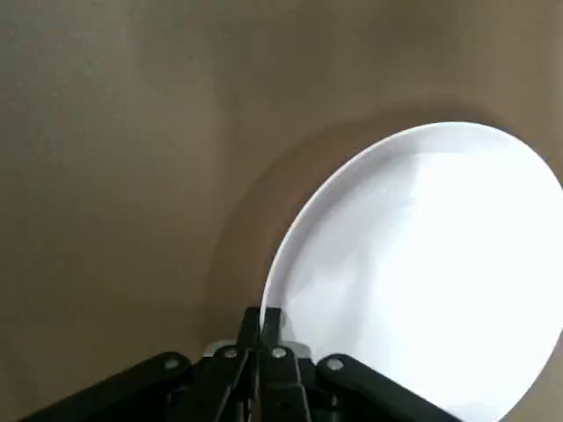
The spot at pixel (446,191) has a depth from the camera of 17 cm.
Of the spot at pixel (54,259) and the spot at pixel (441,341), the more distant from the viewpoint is the spot at pixel (441,341).
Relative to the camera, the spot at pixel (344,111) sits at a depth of 16 cm.
